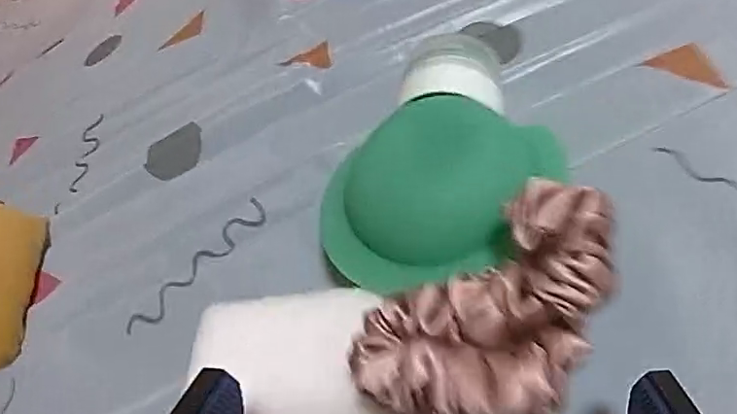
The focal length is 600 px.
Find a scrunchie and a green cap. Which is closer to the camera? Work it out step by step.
Scrunchie: at (478, 351), depth ≈ 12.0 cm
Green cap: at (414, 206), depth ≈ 16.1 cm
Compare the depths: 12.0 < 16.1
Closer: scrunchie
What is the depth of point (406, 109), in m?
0.178
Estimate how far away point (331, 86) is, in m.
0.247
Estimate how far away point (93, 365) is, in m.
0.189
